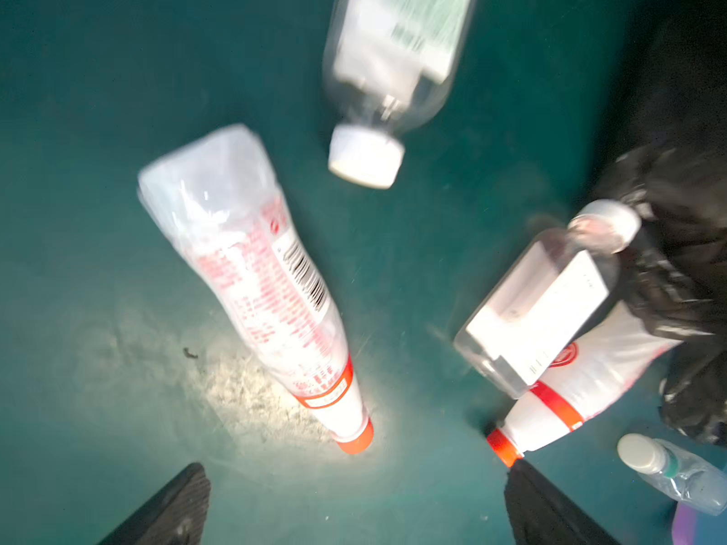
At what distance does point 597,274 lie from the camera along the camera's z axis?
24.6 centimetres

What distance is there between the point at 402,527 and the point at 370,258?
26.2cm

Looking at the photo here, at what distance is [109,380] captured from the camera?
180 millimetres

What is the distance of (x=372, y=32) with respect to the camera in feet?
0.52

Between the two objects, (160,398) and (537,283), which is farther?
(537,283)

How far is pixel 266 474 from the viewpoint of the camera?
229mm

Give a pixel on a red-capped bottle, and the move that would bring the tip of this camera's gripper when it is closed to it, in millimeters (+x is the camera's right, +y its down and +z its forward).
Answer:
(256, 292), offset (-50, -48, 58)

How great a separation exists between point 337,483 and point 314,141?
256 mm

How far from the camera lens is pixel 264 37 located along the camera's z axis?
0.18 m

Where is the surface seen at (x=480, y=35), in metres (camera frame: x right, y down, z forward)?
(0.079, -0.149, 0.219)

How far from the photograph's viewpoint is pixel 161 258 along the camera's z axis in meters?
0.18

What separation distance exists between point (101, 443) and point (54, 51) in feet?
0.68

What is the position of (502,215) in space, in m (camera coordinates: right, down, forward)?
(0.114, -0.042, 0.256)

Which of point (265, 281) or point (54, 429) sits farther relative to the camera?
point (54, 429)

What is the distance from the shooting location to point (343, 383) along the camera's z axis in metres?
0.19

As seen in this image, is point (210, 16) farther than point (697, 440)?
No

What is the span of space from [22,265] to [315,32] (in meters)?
0.20

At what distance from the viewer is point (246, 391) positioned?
21.1 centimetres
